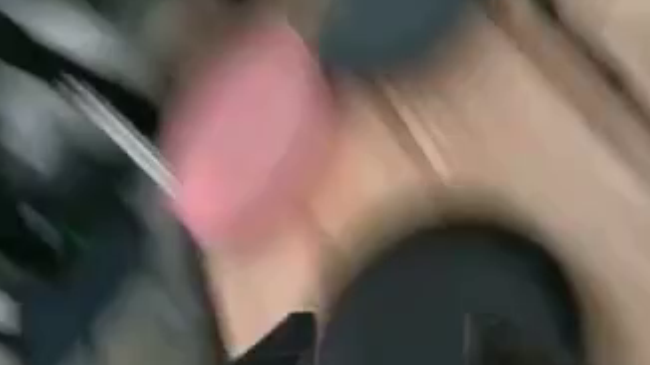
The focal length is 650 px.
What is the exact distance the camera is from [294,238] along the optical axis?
523 millimetres

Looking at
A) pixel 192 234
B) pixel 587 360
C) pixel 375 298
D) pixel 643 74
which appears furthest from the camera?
pixel 192 234

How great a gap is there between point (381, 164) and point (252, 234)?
0.150m

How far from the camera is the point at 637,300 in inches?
12.24

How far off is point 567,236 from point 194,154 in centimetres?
40.7

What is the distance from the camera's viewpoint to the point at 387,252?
44.1 cm

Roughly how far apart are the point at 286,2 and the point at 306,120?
0.159 meters

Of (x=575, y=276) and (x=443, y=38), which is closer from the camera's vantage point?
(x=575, y=276)

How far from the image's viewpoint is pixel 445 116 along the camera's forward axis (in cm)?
45.1

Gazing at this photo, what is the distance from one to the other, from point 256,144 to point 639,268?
37.6 centimetres

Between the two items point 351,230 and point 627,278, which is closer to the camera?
point 627,278

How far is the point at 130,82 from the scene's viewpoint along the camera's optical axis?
72.9 cm

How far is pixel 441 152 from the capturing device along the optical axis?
1.447 feet

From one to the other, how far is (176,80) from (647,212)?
0.565 metres

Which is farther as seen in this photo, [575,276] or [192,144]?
[192,144]

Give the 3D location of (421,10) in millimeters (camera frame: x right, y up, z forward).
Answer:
(74, 130, 503)

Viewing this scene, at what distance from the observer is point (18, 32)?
641mm

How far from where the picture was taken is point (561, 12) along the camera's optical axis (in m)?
0.411

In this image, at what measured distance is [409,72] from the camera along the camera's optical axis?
1.612 ft

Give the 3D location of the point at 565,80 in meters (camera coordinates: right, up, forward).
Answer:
(0.144, 0.061, 0.390)

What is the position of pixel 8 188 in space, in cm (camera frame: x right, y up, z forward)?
(-38.8, -0.8, 79.7)

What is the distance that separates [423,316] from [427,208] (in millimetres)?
74

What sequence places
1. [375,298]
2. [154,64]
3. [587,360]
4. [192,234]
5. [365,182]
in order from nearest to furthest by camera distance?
[587,360] → [375,298] → [365,182] → [192,234] → [154,64]
